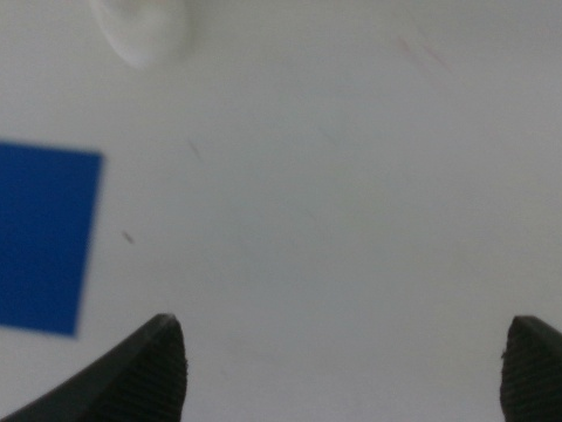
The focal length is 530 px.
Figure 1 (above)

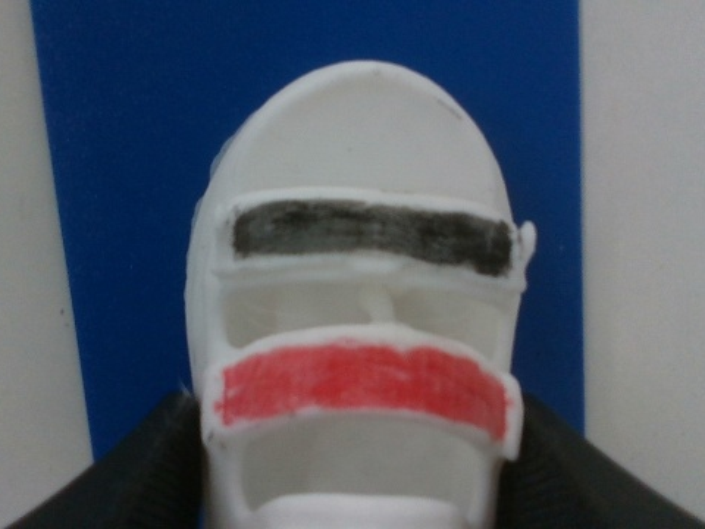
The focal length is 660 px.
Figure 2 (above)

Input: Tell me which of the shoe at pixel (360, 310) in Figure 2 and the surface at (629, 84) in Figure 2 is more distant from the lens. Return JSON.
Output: {"answer": "surface at (629, 84) in Figure 2"}
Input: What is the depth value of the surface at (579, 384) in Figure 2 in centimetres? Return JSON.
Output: {"answer_cm": 14.2}
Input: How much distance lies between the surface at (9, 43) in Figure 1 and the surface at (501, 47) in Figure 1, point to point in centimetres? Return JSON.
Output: {"answer_cm": 29.0}
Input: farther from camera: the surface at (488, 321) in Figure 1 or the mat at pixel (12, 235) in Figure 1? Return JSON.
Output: {"answer": "mat at pixel (12, 235) in Figure 1"}
